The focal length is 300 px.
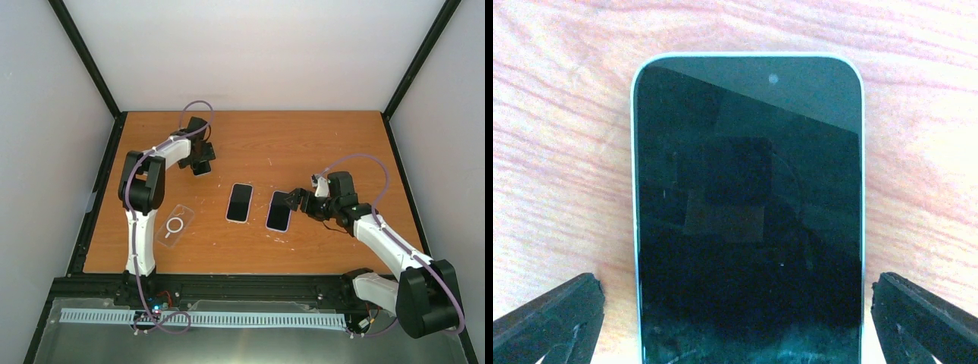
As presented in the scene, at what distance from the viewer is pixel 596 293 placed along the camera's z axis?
0.09m

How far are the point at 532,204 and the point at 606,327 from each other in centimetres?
4.8

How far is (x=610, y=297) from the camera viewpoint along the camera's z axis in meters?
0.10

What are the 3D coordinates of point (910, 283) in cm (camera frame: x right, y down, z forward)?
(4.9, 2.8, 8.1)

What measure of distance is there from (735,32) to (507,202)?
0.10 metres

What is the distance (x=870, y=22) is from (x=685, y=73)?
67 mm

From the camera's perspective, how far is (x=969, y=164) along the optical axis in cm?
10.3

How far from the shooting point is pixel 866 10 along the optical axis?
3.98 inches

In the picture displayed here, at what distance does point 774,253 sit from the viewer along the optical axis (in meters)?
0.09

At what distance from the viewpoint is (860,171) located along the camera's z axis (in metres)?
0.09

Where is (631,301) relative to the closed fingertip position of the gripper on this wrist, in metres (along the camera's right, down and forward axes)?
(-0.035, 0.005, 0.003)

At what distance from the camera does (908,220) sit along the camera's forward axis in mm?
103

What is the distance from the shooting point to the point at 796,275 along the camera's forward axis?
0.09m

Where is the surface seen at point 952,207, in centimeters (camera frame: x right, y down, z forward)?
(7.7, 0.9, 10.3)

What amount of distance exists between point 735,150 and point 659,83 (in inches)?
1.20

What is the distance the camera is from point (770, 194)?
3.61 inches

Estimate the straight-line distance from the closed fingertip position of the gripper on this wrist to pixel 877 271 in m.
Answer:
0.05

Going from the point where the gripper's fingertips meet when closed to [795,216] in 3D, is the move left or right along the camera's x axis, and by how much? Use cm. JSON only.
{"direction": "right", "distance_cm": 1.8}

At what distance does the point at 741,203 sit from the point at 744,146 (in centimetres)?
1.7

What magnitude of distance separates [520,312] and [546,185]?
0.145 ft

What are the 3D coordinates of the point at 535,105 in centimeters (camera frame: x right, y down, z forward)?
(-6.5, -2.5, 9.6)
